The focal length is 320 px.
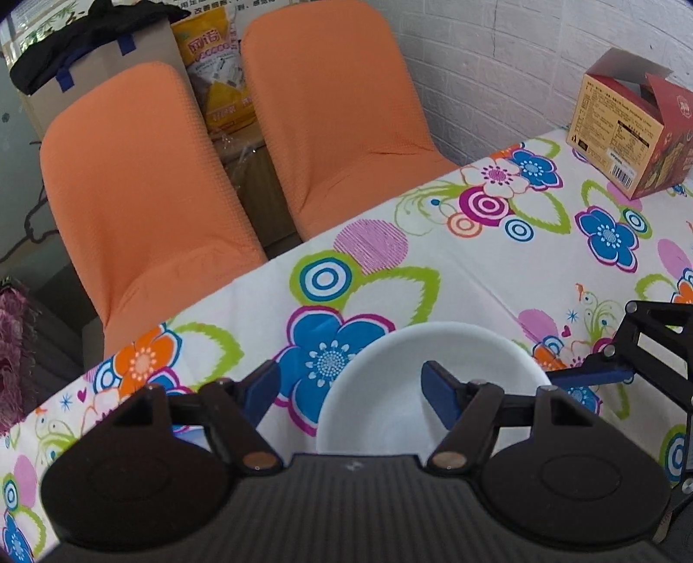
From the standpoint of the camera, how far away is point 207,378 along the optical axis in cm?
19.5

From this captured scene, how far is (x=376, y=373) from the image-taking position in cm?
15.3

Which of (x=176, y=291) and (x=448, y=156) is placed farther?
(x=448, y=156)

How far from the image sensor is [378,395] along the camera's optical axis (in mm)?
159

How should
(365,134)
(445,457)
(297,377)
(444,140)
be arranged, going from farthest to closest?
(444,140) → (365,134) → (297,377) → (445,457)

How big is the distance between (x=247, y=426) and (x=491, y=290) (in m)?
0.194

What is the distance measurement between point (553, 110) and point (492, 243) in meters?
0.496

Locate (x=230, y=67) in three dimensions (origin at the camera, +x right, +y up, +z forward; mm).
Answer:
(-350, 607, 685)

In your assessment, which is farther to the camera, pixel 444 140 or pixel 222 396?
pixel 444 140

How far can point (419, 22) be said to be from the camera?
0.626m

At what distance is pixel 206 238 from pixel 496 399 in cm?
60.0

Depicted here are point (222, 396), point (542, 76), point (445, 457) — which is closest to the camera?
point (445, 457)

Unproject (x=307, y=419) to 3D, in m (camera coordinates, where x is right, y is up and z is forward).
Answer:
(-0.030, -0.077, 0.179)

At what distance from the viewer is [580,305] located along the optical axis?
8.03 inches

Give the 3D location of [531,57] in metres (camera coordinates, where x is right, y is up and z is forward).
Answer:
(0.348, 0.463, 0.452)

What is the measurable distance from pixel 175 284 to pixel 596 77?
2.446 feet

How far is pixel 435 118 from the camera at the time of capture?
0.819 meters

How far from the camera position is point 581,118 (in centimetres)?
28.5

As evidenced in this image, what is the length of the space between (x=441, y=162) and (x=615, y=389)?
2.141 ft

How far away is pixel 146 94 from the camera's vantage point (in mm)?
382

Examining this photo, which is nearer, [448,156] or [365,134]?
[365,134]

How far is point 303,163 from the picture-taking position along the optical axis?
61.2 cm

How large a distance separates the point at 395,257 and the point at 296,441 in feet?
0.483
